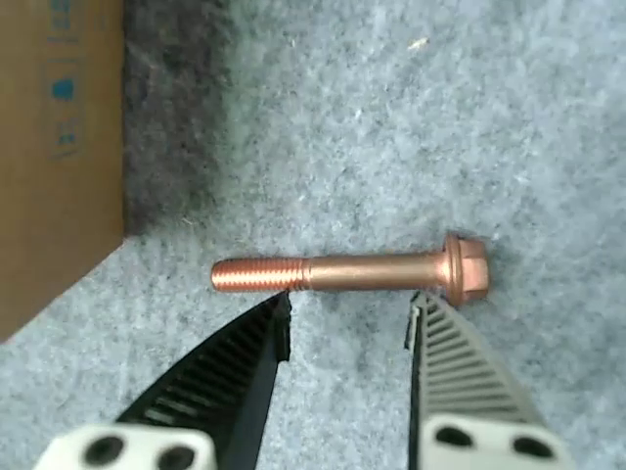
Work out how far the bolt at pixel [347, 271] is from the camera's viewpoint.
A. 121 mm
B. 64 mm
A.
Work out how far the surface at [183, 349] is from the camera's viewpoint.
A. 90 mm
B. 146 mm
B.
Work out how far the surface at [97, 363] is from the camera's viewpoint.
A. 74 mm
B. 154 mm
B.
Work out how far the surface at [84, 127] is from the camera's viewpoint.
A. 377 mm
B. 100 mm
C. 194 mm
B.
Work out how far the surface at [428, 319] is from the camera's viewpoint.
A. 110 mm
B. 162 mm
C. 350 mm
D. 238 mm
A.
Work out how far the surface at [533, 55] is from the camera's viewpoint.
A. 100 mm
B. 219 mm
A.
